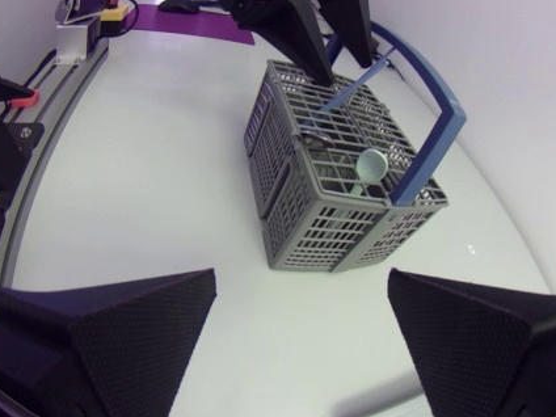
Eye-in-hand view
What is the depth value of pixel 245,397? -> Looks like 203 millimetres.
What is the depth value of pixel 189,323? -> Looks like 86 millimetres.
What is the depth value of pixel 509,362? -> Looks like 38 millimetres.
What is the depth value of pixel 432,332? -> Looks like 69 millimetres.
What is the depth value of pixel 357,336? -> Looks like 268 millimetres.
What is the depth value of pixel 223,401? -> Looks like 196 millimetres.
